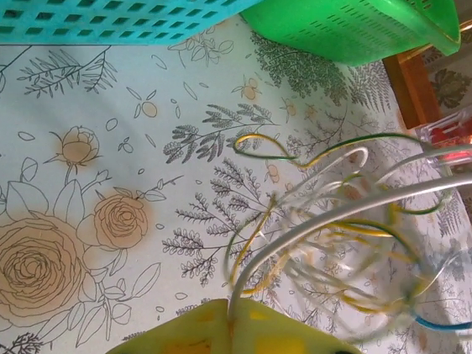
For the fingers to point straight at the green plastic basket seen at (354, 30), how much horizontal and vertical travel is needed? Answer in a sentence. The offset is 3.9 inches to the right and 3.1 inches up.
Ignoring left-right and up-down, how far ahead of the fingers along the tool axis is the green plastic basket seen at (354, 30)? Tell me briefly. 8.6 inches along the approach axis.
